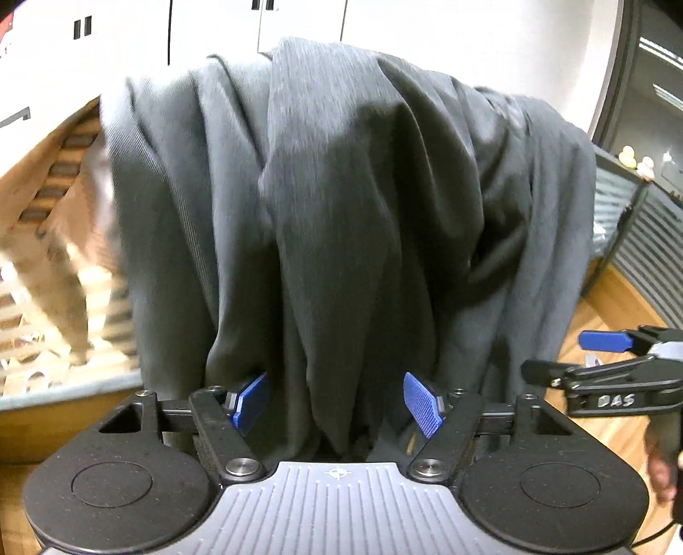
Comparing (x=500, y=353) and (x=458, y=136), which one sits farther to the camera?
(x=500, y=353)

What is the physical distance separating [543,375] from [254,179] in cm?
22.0

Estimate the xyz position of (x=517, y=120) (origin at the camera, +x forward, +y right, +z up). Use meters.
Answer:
(0.155, 0.109, 0.106)

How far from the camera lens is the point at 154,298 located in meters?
0.10

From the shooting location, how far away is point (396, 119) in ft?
0.38

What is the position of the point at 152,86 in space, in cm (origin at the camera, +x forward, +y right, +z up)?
(8.2, -6.9, 7.4)

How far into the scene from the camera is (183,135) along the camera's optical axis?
90 millimetres

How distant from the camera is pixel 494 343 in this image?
22.2 cm

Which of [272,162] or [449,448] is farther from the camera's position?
[272,162]

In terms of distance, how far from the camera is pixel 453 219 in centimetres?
15.7

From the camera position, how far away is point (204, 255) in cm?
10.5

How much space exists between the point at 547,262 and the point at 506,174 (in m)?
0.07

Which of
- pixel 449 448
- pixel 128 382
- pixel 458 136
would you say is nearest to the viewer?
pixel 449 448

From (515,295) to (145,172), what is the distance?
0.22 m

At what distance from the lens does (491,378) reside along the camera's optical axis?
235 millimetres

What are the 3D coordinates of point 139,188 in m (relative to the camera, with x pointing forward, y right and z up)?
(0.086, -0.067, 0.034)

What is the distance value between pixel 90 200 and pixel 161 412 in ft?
0.30

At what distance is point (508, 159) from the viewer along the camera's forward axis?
0.16 metres

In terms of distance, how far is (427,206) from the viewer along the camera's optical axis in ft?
0.49

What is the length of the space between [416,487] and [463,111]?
0.569 feet

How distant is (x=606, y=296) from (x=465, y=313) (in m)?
0.53

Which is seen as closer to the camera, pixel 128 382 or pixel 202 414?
pixel 202 414

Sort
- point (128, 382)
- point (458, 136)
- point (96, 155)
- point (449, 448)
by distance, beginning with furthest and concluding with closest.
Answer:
point (128, 382), point (458, 136), point (96, 155), point (449, 448)
